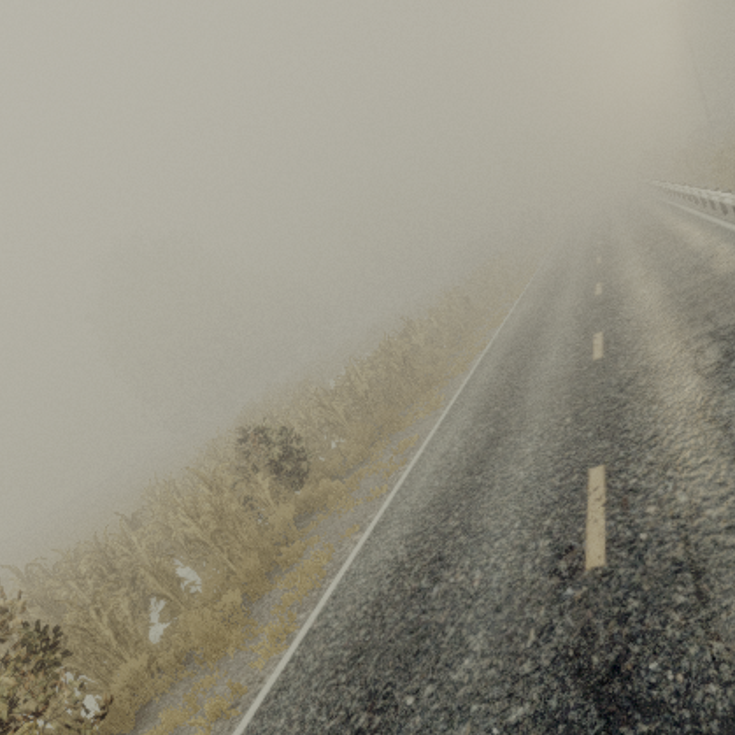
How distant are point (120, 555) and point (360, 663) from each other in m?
8.67

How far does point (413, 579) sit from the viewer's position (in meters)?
5.97

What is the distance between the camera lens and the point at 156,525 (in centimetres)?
1197

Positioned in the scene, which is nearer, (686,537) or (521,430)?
(686,537)

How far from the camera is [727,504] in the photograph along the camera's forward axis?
4158 millimetres

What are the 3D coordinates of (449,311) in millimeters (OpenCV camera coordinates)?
(3692, -2391, 24377)

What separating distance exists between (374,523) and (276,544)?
123 inches

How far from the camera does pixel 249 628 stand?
7791 mm

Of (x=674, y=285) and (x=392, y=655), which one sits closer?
(x=392, y=655)

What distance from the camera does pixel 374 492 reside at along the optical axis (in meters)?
9.98

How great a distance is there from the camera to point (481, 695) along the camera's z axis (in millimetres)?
3783

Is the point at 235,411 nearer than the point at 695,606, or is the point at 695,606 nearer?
the point at 695,606

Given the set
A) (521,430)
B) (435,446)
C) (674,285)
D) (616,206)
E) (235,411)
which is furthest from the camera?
(235,411)

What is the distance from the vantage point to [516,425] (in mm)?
8645

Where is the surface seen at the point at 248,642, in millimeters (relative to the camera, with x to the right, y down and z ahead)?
(-1541, 3649, 7406)

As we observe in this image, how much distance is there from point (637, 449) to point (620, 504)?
102cm

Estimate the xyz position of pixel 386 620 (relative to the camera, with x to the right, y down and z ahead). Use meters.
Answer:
(0.21, 2.55, 5.52)

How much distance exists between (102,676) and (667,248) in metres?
16.6

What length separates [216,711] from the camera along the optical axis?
5.94 meters

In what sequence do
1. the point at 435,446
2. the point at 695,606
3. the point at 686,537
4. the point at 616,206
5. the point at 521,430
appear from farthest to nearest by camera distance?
the point at 616,206 > the point at 435,446 > the point at 521,430 > the point at 686,537 > the point at 695,606
